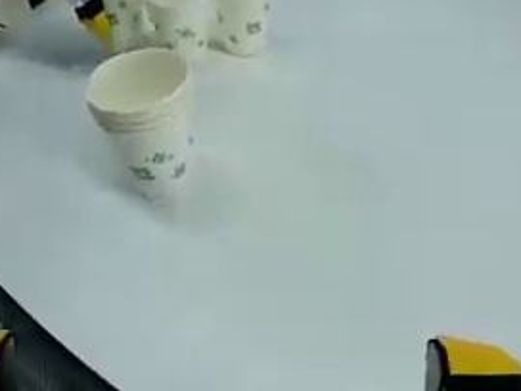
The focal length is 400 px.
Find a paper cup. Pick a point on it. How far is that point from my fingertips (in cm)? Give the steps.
Where the fingertips would meet: at (253, 306), depth ≈ 12.8 cm
Paper cup: at (181, 10), depth ≈ 39.6 cm
Forward = object depth - fingertip depth = 39.6 - 12.8 = 26.8 cm
Right of the fingertips ≈ -5.1 cm
Down from the fingertips ≈ -19.0 cm
Distance = √(forward² + right² + down²) = √(26.8² + (-5.1)² + (-19.0)²) = 33.2 cm
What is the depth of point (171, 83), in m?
0.29
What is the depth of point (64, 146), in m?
0.38
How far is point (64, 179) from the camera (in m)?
0.35
